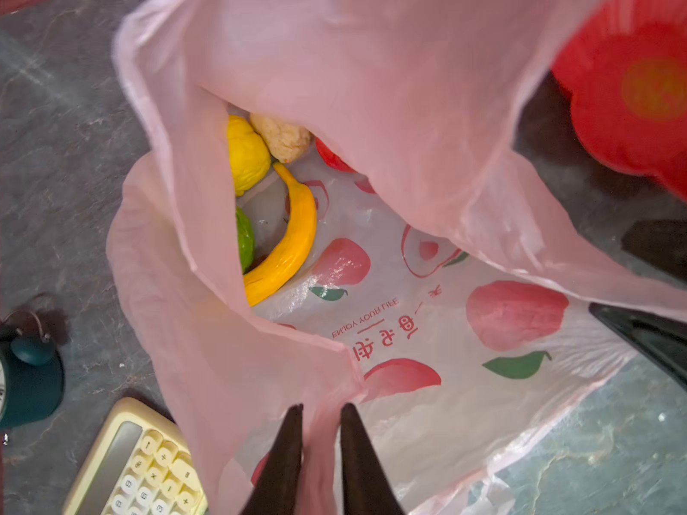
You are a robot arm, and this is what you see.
### If I'm looking through this camera, how far away is the spot at pixel column 570, row 477?
A) 56 cm B) 27 cm
B

### If I'm looking through this camera, how far away is the spot at pixel column 652, row 433?
A) 8 cm B) 27 cm C) 15 cm
B

### If I'm looking through this camera, how far away is the spot at pixel column 567, row 458?
A) 54 cm B) 27 cm
B

### If I'm looking through this camera, how far away is the spot at pixel column 627, row 419?
A) 50 cm B) 90 cm C) 27 cm D) 165 cm
C

